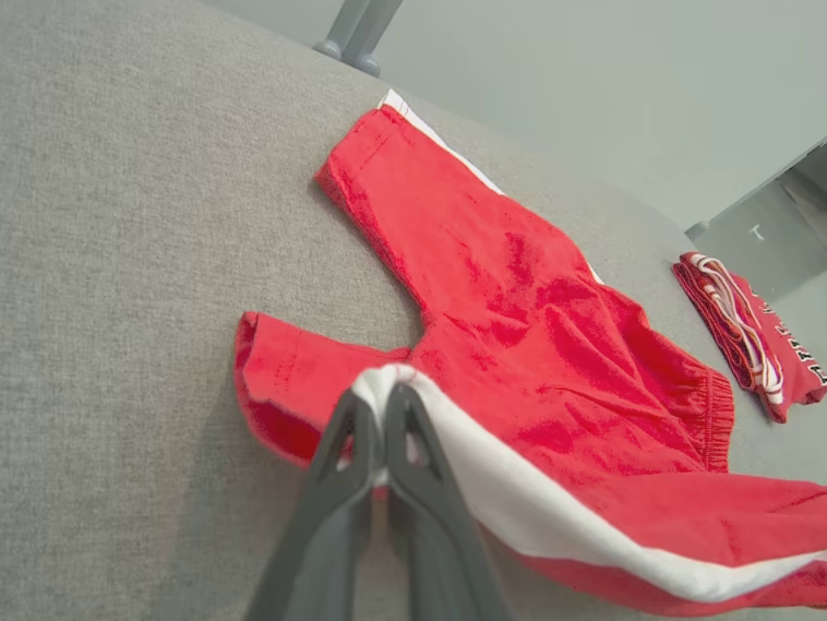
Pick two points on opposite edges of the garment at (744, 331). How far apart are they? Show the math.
Real size ≈ 19.9 cm
Edge pixels: (681, 256), (804, 402)
Size in pixels = sqrt((804 - 681)^2 + (402 - 256)^2) = 191 px
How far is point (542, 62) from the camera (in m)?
0.785
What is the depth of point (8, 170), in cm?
20.0
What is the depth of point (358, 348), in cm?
23.8
